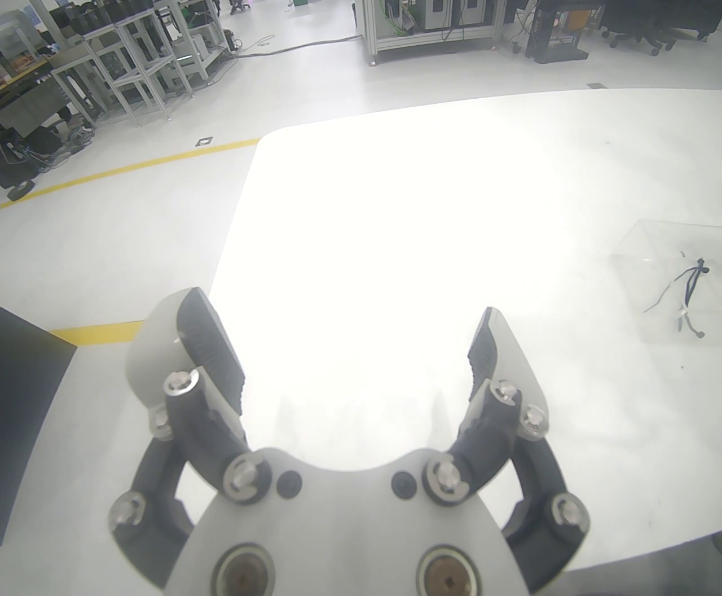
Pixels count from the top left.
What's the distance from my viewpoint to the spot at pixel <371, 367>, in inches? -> 8.6 in
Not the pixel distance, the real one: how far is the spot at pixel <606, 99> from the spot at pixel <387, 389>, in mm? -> 611 mm
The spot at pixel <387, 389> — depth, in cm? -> 20.7 cm
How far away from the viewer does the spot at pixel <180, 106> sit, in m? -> 2.651 m
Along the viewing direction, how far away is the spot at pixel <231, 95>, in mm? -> 2584 mm
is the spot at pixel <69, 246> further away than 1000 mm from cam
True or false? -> True
